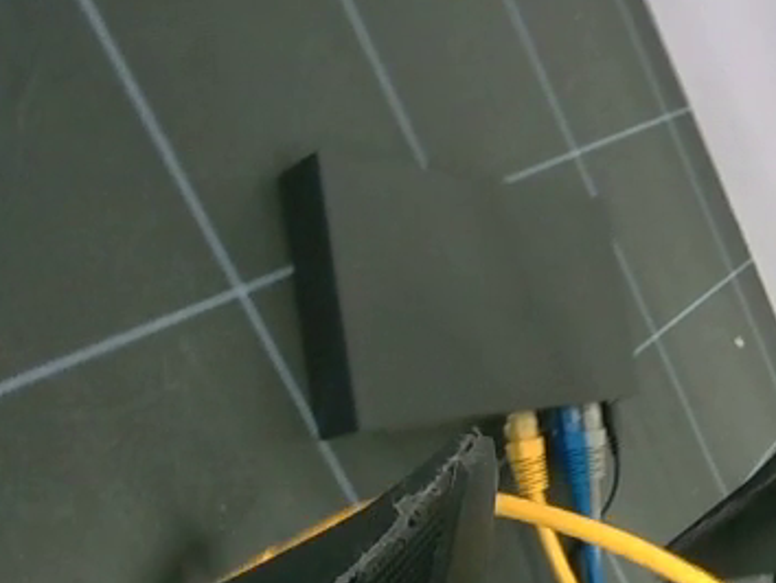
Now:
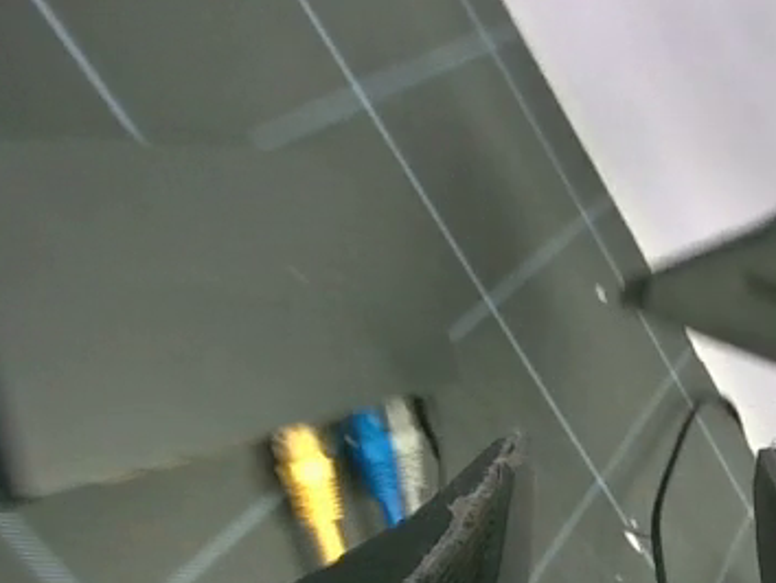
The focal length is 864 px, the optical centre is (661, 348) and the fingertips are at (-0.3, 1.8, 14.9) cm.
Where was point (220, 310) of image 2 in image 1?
[481, 312]
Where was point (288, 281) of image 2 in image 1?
[525, 296]
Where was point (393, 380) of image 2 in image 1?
[589, 387]
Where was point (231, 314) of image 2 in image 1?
[487, 316]
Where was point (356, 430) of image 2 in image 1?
[562, 424]
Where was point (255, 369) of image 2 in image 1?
[501, 361]
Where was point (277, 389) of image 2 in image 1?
[511, 378]
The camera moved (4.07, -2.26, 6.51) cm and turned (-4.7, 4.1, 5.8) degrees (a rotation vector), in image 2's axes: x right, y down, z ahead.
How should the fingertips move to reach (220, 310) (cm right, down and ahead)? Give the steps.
Match in image 1: (481, 312)
Lens distortion: small
Without the rotation = (481, 312) rotated by (4.7, -4.1, -5.8) degrees = (408, 261)
Disparity in x = 408 - 220 = 188 px
Pixels from centre = 408 - 661 = -253 px
Depth = (focal length × move right - pixels from centre × move ahead) / disparity = (864 × 4.07 - (-253) × 6.51) / 188 = (3516.48 - (-1647.03)) / 188 = 5163.51 / 188 = 27.5 cm
Right of the camera ≈ -14.2 cm
Down from the camera ≈ -1.2 cm
Offset = (right, down, depth) - fingertips = (-14.2, -1.2, 27.5) - (-0.3, 1.8, 14.9) = (-13.9, -3.0, 12.6) cm
Is that point where the fingertips would close? no
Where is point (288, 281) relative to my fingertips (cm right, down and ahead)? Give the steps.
Match in image 1: (525, 296)
Lens distortion: small
Without the rotation = (525, 296) rotated by (4.7, -4.1, -5.8) degrees = (451, 241)
Disparity in x = 451 - 288 = 163 px
Pixels from centre = 451 - 661 = -210 px
Depth = (focal length × move right - pixels from centre × move ahead) / disparity = (864 × 4.07 - (-210) × 6.51) / 163 = (3516.48 - (-1367.1)) / 163 = 4883.58 / 163 = 30.0 cm
Right of the camera ≈ -13.1 cm
Down from the camera ≈ -2.4 cm
Offset = (right, down, depth) - fingertips = (-13.1, -2.4, 30.0) - (-0.3, 1.8, 14.9) = (-12.8, -4.2, 15.1) cm
Is that point where the fingertips would close? no
